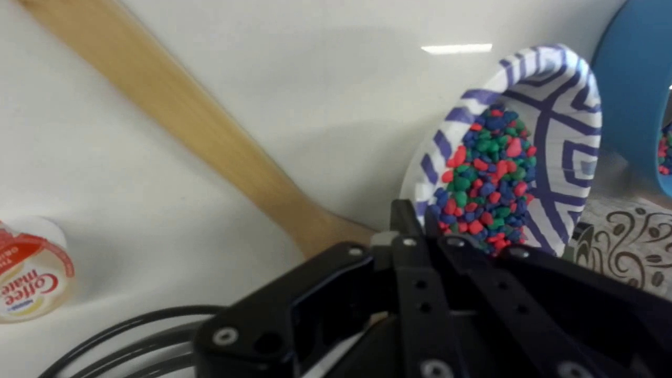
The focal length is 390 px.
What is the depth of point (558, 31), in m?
0.26
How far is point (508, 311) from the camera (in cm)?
8.8
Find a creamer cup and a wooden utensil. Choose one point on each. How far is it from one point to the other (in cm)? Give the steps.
Creamer cup: at (34, 278), depth ~ 14.6 cm
Wooden utensil: at (183, 115), depth ~ 16.4 cm
Difference across the image ~ 8.2 cm
Depth difference = 16.4 - 14.6 = 1.8 cm
Straight-line distance = sqrt(difference across the image**2 + depth difference**2) = sqrt(8.2**2 + 1.8**2) = 8.4 cm
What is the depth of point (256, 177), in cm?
19.0
